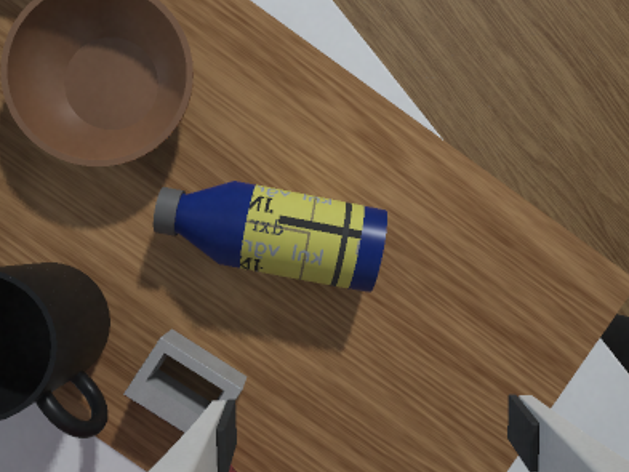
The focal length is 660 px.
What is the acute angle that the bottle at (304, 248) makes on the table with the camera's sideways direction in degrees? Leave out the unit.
11
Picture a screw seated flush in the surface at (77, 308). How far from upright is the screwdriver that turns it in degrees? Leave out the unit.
90
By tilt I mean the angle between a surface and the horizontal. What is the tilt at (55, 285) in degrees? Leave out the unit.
90
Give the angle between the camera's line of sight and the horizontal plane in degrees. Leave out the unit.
88
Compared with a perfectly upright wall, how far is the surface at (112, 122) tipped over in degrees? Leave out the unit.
87
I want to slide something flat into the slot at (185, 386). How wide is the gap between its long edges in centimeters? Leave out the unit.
2.1
